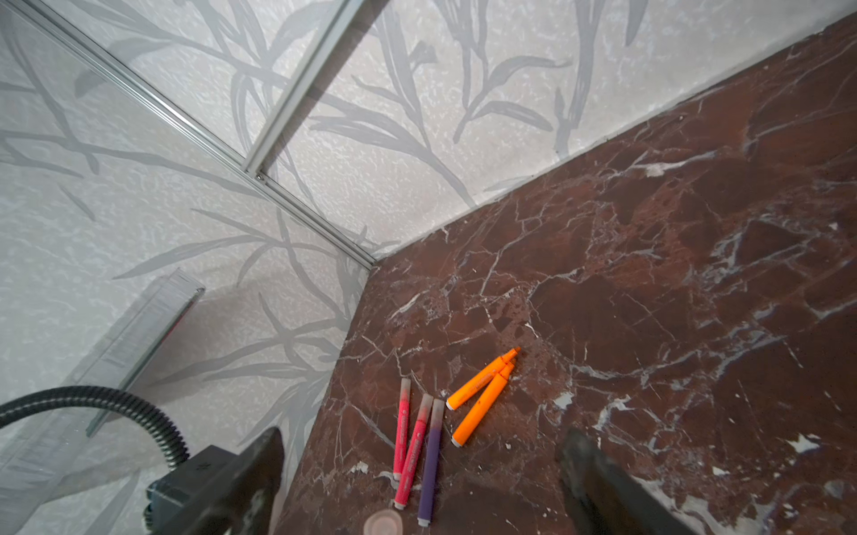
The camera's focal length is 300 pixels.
Gripper direction (vertical, image) to get closer to the purple pen at x=430, y=471: down.
On the horizontal axis of the image, the purple pen at x=430, y=471 is positioned relative to the gripper on the right.
the location of the orange plastic marker pen at x=483, y=377 relative to the purple pen at x=430, y=471, in camera left/right, up/down, forward/back: 0.07 meters right, 0.10 meters up and 0.01 meters forward
